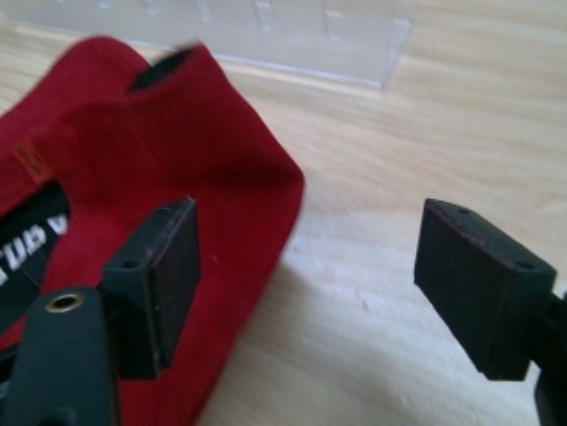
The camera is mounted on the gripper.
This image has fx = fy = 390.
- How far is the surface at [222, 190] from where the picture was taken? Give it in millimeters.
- Somewhere near 164mm.
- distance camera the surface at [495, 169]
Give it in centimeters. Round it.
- I'd estimate 18cm.
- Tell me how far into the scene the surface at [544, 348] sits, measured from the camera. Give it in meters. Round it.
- Depth: 0.07m.
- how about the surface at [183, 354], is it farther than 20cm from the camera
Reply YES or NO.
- NO.
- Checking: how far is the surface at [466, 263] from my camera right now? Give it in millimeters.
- Close to 85mm.
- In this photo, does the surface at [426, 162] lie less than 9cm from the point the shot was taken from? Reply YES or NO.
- NO.
